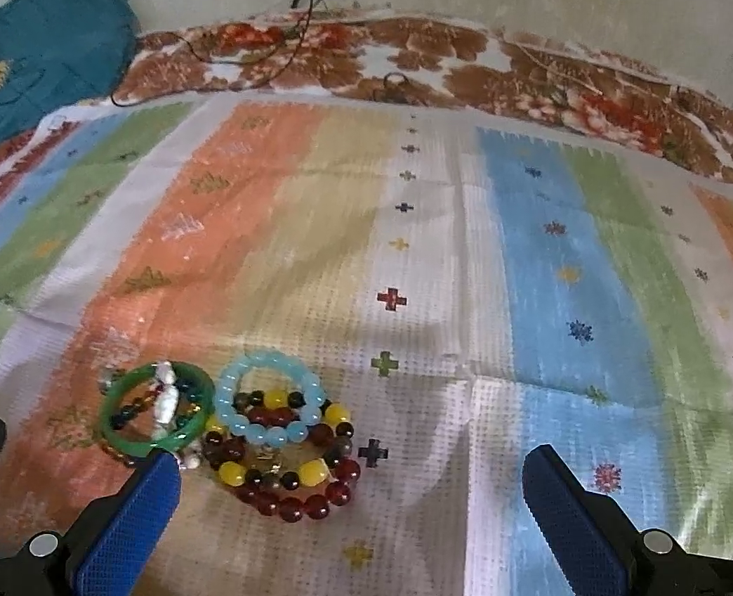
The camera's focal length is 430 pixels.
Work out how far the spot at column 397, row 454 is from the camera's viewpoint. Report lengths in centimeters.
around 21.8 cm
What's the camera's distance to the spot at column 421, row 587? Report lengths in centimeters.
around 16.7 cm
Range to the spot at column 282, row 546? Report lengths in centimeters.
around 18.4 cm
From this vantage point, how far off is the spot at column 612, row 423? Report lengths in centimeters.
around 23.1 cm
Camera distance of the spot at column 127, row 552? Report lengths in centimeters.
around 7.0 cm
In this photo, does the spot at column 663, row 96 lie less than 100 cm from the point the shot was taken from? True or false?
true
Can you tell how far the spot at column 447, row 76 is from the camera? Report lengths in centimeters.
around 60.7 cm
